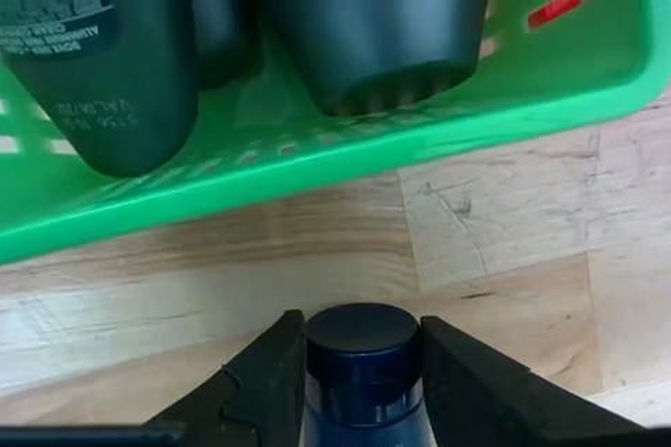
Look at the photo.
Question: Answer down or up: on screen, which way is the small dark-blue tube near <359, 444> from the green basket near <221, 196>?
Answer: down

Question: To bring the small dark-blue tube near <359, 444> to the green basket near <221, 196>, should the robot move it toward the left or the right side of the image?
Answer: left

Question: Relative to where the cap near <329, 404> is in the frame, is the green basket near <221, 196> up or down?
Answer: up

